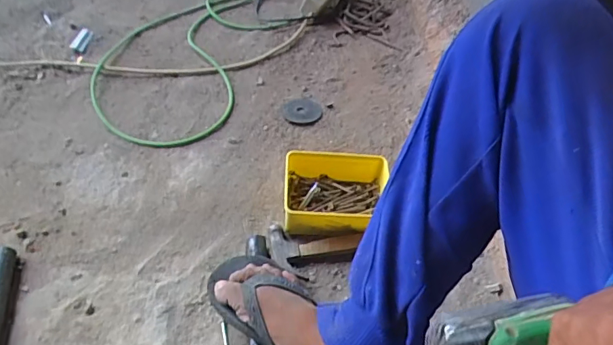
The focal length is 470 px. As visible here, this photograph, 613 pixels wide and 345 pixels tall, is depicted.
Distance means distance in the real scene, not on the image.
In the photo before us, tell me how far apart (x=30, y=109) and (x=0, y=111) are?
0.053 m

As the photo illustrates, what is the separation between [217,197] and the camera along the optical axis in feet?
2.462

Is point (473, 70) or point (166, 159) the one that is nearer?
point (473, 70)

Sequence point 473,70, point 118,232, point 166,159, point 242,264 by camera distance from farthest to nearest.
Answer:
point 166,159, point 118,232, point 242,264, point 473,70

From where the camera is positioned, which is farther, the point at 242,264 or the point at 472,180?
the point at 242,264

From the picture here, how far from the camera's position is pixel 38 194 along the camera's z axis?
0.751 m

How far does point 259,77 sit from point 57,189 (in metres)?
0.413

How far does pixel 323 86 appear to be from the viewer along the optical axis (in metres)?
0.935

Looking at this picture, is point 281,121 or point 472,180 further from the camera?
point 281,121

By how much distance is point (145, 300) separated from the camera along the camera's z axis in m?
0.648

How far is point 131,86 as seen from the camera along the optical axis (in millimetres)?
934

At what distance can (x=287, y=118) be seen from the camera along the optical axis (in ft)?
2.849

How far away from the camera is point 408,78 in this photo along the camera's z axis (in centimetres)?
95.8

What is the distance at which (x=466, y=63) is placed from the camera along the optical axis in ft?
1.385

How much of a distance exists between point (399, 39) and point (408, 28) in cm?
3.9

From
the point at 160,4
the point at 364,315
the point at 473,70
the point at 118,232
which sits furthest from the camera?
the point at 160,4

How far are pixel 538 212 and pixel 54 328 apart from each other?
1.933 ft

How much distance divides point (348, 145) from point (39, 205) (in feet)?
1.653

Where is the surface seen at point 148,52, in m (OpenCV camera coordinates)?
(-0.333, -0.254, 1.012)

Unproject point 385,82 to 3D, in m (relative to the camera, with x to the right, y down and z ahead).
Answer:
(0.160, -0.184, 0.959)

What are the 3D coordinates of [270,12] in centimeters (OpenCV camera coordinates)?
(-8.4, -37.7, 111.7)

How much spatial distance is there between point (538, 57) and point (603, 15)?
0.207 feet

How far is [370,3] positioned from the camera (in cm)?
115.4
